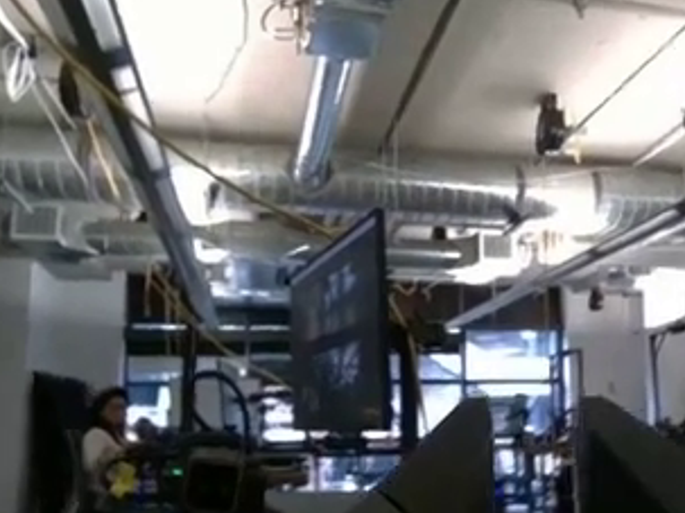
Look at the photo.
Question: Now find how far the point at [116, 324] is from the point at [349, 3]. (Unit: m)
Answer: ~3.36 m.

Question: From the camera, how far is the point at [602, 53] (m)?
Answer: ~3.27 m.

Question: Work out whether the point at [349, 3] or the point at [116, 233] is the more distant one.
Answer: The point at [116, 233].

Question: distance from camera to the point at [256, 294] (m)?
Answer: ~5.07 m.

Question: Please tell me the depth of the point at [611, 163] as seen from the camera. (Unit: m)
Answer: ~4.27 m.

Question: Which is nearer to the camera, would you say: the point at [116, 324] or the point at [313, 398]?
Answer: The point at [313, 398].

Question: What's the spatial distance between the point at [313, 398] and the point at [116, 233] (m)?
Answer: ~3.71 m.

